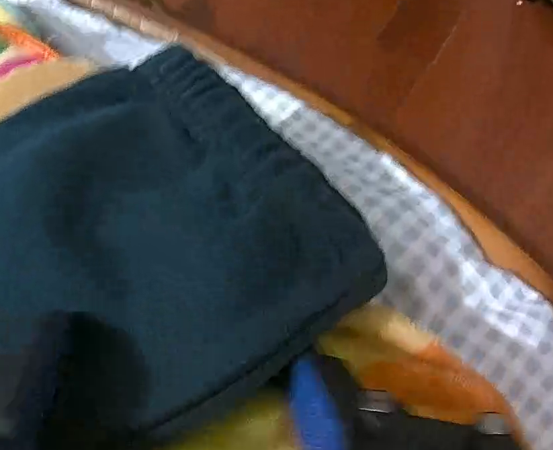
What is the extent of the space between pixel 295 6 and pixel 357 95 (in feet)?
0.93

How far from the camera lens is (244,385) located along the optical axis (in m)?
0.10

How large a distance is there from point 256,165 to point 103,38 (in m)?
0.38

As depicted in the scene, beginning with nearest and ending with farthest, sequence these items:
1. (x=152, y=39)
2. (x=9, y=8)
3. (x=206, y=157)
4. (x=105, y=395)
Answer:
(x=105, y=395) → (x=206, y=157) → (x=9, y=8) → (x=152, y=39)

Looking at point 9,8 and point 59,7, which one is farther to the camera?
point 59,7

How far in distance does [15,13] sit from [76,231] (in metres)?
0.35

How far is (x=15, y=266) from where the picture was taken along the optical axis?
12.1 cm

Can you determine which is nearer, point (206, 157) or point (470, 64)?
point (206, 157)

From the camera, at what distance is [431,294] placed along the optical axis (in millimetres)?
190

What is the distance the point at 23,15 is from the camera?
13.35 inches

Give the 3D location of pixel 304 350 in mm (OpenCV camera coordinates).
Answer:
(9, 34, 112)

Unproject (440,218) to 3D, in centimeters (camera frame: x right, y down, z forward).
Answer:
(9.3, -0.3, 22.2)

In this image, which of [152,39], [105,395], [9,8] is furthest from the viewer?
[152,39]

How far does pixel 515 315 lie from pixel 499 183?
0.52 m

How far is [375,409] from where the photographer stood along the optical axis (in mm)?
84

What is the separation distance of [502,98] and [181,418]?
74.2 cm

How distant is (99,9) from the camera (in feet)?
1.59

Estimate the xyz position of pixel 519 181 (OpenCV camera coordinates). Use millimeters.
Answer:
(412, -68, 608)

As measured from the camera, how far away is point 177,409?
9.8 centimetres

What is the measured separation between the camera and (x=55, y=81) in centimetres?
23.4

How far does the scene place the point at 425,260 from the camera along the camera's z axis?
0.654ft

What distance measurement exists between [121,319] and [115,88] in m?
0.12
